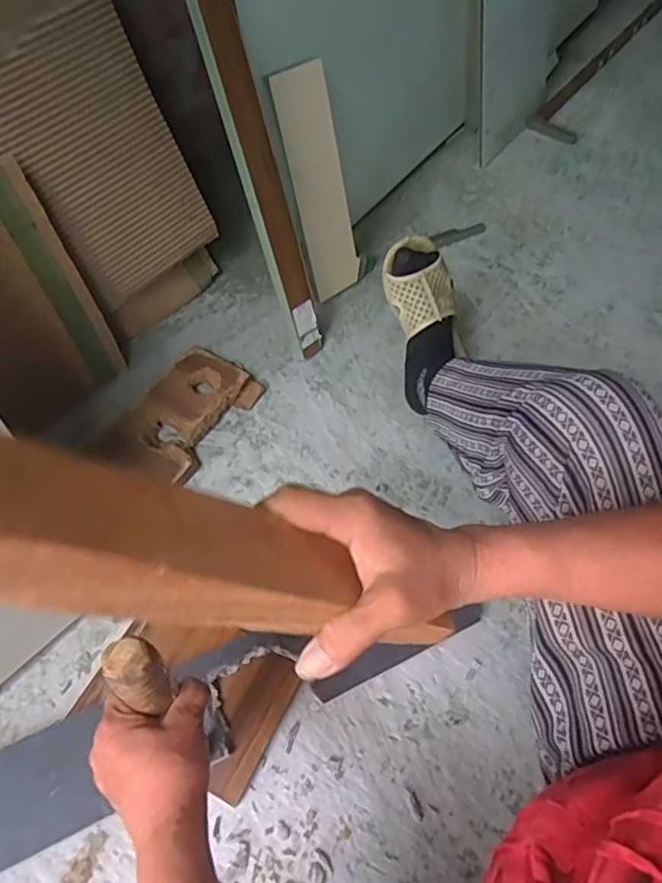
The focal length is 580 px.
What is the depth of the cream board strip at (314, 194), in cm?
83.7
